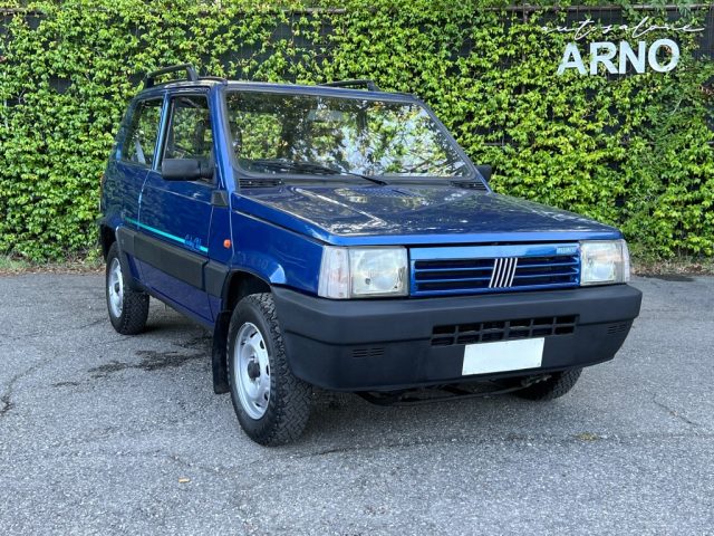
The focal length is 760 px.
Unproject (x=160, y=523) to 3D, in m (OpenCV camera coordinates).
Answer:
(-0.73, 0.95, 2.85)

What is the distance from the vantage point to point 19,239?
8664 millimetres

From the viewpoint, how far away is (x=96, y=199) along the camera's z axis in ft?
28.1

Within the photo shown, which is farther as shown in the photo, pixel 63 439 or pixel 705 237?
pixel 705 237

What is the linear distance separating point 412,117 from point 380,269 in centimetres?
188

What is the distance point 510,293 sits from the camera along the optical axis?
334cm

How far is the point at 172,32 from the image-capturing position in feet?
27.7

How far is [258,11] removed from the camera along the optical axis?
8.49 m

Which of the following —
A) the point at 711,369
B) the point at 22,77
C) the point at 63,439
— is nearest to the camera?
the point at 63,439

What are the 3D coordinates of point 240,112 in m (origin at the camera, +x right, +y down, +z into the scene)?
(-0.64, -0.85, 4.20)

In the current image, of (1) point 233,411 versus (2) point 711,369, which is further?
(2) point 711,369

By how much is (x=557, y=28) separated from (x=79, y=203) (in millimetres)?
5680

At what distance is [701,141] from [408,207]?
6138 mm

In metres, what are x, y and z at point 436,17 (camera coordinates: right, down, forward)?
(0.88, -2.77, 8.44)

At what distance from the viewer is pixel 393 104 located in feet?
15.6

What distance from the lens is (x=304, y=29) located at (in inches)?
338

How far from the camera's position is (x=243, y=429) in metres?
3.66

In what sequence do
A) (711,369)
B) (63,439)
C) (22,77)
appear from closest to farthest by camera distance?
(63,439) → (711,369) → (22,77)

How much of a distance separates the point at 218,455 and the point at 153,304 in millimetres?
3491

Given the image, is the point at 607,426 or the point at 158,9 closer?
the point at 607,426

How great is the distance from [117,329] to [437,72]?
4.65m

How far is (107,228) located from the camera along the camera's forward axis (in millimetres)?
5824

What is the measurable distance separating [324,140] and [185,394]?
165 cm
